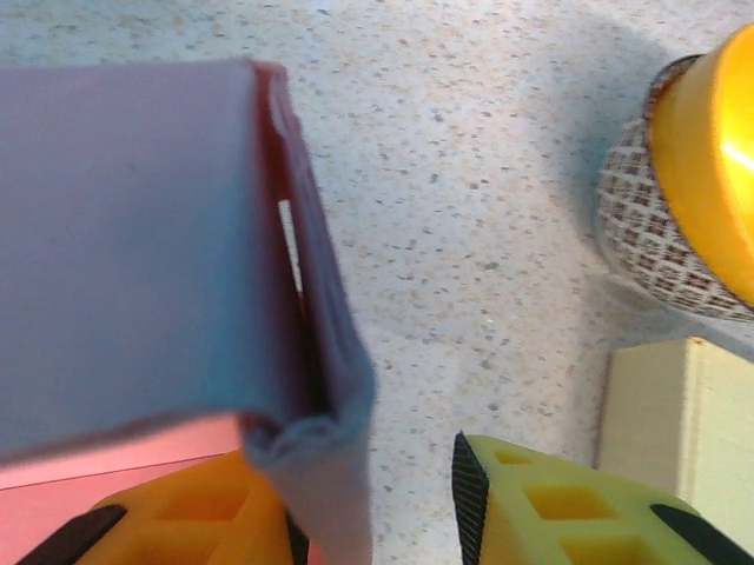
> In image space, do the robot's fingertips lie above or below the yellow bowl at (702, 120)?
The robot's fingertips appear below the yellow bowl at (702, 120) in the picture.
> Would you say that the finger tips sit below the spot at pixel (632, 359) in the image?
Yes.
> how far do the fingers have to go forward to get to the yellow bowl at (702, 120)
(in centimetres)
It's 9.5 cm.
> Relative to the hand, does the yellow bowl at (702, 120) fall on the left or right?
I'd say right.
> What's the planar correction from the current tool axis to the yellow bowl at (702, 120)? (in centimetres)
Move the gripper 10.7 cm right and 5.5 cm up.
